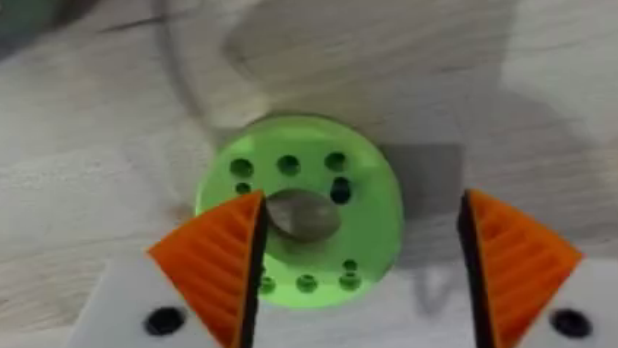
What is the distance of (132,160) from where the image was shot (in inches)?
9.65

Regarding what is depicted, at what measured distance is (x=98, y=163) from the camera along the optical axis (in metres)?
0.25

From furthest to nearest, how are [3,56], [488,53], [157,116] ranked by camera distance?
[157,116] > [488,53] > [3,56]

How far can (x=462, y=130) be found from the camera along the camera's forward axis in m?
0.22

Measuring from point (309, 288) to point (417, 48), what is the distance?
0.12m

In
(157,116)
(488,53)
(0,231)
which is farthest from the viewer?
(0,231)

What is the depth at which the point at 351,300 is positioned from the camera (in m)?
0.27

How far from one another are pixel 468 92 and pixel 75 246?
197 mm

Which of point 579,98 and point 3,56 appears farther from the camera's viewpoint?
point 579,98

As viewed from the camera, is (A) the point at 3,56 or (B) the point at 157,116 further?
(B) the point at 157,116

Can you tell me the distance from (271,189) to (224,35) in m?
0.06

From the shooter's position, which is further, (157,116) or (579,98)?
(157,116)

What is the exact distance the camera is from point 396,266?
0.25 metres

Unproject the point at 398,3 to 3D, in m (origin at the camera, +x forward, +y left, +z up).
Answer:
(0.205, -0.035, 0.066)

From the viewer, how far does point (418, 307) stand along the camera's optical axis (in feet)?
0.86

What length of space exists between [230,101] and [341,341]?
0.14 meters

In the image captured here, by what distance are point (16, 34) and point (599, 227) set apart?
241 mm

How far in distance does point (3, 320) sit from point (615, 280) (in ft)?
0.96

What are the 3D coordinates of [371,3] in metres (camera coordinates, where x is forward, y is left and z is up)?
(0.206, -0.024, 0.066)

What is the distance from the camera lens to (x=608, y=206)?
0.751ft

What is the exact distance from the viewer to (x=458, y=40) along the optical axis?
0.21 metres

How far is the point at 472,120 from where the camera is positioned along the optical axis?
0.22m

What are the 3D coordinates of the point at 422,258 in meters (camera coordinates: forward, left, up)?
(0.250, -0.054, -0.040)
